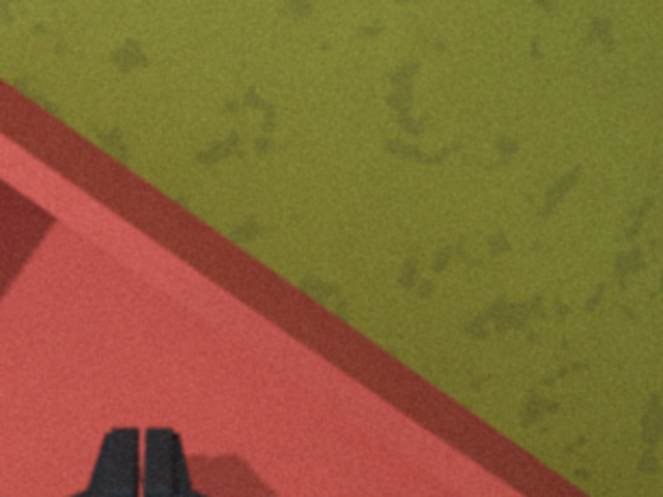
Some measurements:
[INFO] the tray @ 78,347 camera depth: 190 millimeters.
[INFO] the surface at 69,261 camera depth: 184 millimeters.
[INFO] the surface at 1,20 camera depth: 172 millimeters.
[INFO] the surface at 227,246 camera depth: 184 millimeters.
